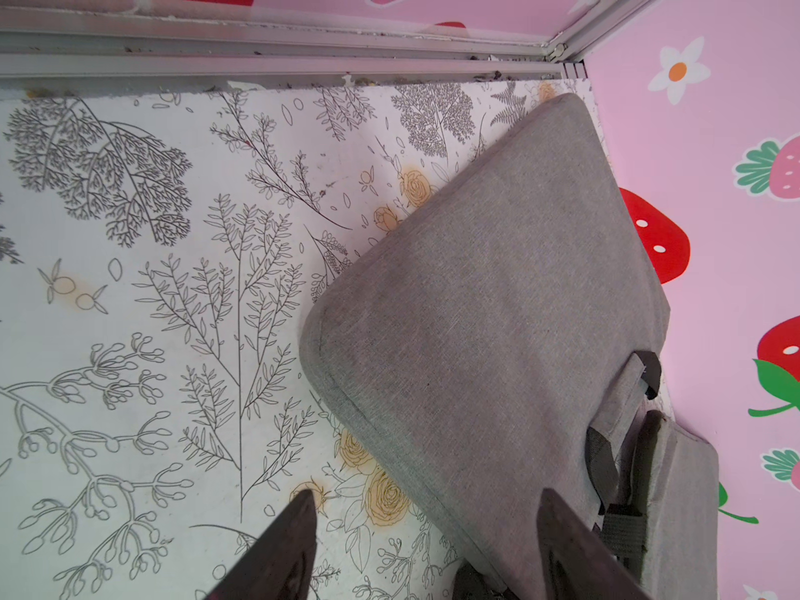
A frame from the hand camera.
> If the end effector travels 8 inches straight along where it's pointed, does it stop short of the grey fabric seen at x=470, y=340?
No
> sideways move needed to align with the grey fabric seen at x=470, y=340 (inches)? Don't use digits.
Right one inch
